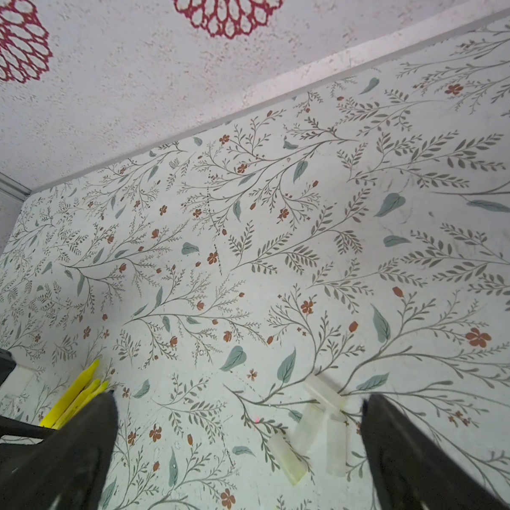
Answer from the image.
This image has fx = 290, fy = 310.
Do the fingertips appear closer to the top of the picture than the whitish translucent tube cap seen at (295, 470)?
yes
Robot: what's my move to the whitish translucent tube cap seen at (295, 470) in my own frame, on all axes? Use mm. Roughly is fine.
48 mm to the right; 186 mm down; 82 mm forward
